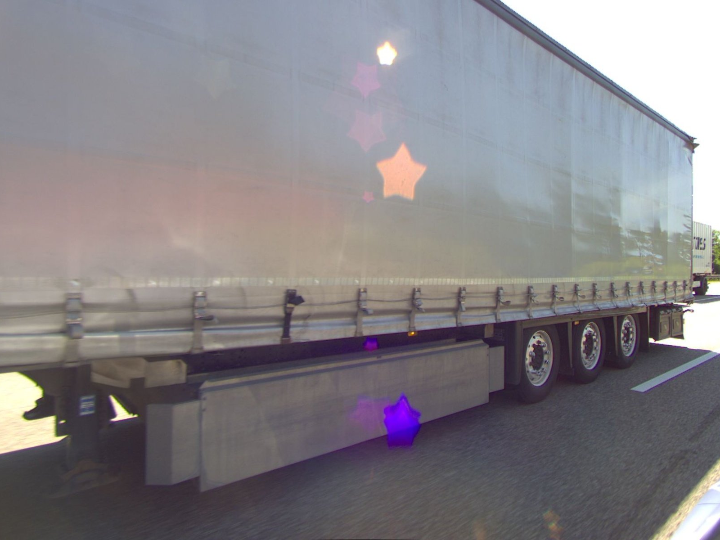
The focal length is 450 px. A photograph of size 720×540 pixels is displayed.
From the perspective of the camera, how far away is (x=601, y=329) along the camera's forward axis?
5907 mm

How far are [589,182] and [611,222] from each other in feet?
2.62

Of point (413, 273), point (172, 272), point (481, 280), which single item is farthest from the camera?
point (481, 280)

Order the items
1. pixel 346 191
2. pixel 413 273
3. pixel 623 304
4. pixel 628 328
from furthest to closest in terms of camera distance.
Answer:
pixel 628 328
pixel 623 304
pixel 413 273
pixel 346 191

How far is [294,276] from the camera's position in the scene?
2.66 metres

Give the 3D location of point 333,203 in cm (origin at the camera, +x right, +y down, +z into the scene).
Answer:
(-17, -42, 293)

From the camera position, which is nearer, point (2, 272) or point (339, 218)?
point (2, 272)

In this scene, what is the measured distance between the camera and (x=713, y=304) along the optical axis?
16.6 metres

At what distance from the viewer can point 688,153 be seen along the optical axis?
794 centimetres

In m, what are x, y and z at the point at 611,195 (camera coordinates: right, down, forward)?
(3.34, -0.96, 5.87)

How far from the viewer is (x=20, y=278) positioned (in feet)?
6.15

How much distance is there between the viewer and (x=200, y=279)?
2.30m

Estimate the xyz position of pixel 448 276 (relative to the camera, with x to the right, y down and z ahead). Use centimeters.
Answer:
(70, 5, 350)

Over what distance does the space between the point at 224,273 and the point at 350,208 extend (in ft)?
3.25

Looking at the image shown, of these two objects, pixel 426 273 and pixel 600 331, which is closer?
pixel 426 273

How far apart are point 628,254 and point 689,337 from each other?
462 cm

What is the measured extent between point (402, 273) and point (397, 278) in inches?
1.9

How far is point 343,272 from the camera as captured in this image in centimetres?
286

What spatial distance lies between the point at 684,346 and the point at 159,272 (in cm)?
923

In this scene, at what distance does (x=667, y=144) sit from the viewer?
7310 mm

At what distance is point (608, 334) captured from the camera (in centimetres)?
605

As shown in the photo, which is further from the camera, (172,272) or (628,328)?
(628,328)

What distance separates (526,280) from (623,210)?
2.78 metres
